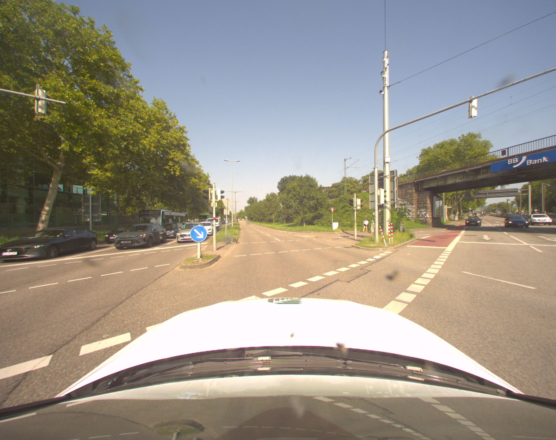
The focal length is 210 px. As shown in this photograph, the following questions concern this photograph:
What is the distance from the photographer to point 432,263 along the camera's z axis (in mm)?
6934

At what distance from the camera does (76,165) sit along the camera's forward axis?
15.5 m

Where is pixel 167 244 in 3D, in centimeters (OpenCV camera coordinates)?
(-808, 176, 1464)

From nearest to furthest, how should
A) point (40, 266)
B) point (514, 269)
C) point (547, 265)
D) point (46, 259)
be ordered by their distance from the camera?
point (514, 269), point (547, 265), point (40, 266), point (46, 259)

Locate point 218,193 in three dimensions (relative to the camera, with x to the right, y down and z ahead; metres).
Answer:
(-3.33, -1.28, 10.91)

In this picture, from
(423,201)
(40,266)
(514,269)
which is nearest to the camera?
(514,269)

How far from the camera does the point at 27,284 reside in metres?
5.61

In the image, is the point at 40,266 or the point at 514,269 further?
the point at 40,266

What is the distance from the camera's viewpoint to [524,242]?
12.0 meters

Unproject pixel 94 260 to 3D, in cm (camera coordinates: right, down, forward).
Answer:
(-819, 180, 908)

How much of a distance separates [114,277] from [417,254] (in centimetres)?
1097

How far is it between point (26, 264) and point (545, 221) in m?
50.7

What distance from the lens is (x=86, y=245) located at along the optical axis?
12.3 m

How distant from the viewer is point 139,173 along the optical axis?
26.4m

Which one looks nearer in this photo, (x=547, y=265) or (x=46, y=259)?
(x=547, y=265)

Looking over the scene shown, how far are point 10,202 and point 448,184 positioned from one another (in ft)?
193

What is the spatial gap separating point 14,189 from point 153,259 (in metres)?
39.0

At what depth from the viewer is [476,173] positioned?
2161 cm

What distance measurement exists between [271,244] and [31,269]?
10248 mm

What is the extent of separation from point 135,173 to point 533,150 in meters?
38.8

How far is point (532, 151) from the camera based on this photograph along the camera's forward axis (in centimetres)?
1762

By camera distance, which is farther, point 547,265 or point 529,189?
point 529,189

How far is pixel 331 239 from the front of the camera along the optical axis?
16.3 metres
